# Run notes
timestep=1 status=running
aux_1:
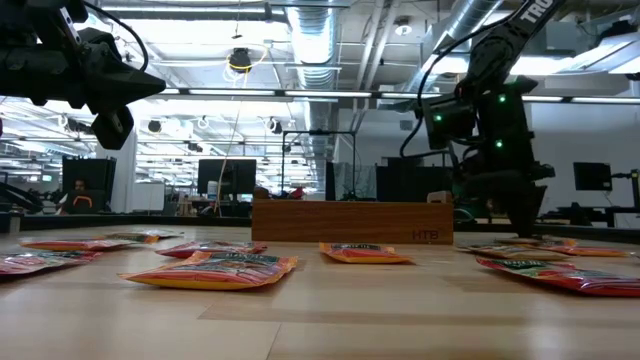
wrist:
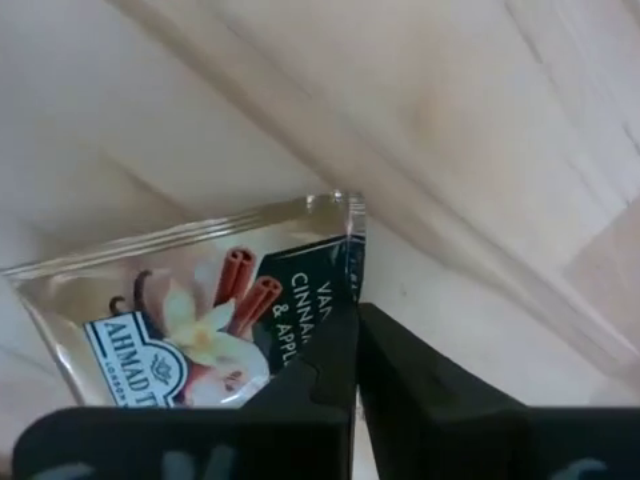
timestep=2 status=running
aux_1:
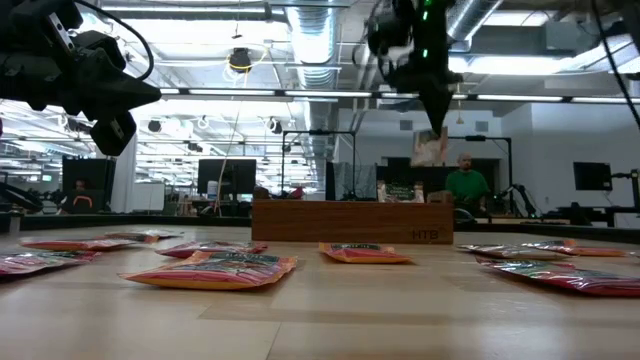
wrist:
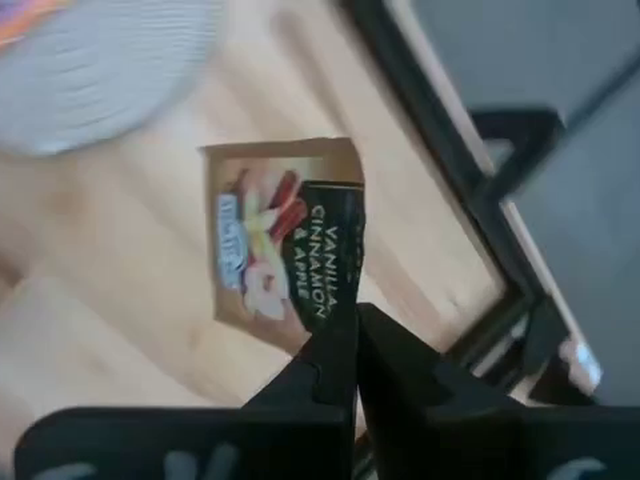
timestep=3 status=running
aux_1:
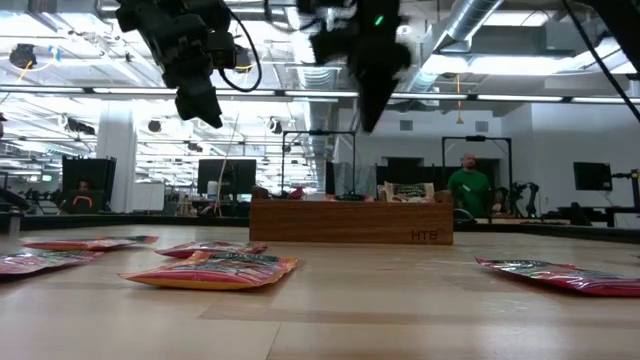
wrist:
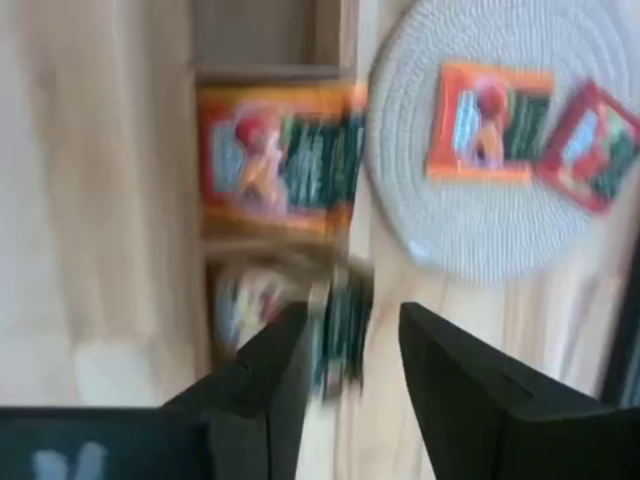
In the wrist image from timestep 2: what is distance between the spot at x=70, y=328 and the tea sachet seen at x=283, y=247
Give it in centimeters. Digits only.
21.4
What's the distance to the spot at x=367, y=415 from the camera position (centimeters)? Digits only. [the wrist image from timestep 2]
9.0
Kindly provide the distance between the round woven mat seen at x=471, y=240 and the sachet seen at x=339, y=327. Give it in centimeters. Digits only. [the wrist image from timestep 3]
13.0
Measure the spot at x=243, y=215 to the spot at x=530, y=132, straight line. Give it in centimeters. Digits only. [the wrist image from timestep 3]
19.4
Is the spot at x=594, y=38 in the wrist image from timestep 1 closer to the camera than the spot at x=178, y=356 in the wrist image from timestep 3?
yes
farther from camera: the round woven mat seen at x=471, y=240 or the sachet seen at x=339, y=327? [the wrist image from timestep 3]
round woven mat
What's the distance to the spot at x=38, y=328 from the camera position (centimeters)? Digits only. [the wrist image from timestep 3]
23.8
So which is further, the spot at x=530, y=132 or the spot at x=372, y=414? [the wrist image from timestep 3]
spot at x=372, y=414
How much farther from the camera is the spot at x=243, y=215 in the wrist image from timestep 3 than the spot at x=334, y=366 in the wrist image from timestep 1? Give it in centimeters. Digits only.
13.5
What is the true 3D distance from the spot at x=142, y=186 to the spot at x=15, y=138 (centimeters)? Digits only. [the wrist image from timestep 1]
2.5
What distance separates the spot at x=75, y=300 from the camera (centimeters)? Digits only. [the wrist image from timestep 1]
9.7
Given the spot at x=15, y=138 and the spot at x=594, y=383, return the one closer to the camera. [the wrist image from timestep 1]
spot at x=15, y=138
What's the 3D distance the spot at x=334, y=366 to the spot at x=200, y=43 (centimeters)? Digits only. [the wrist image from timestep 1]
6.7
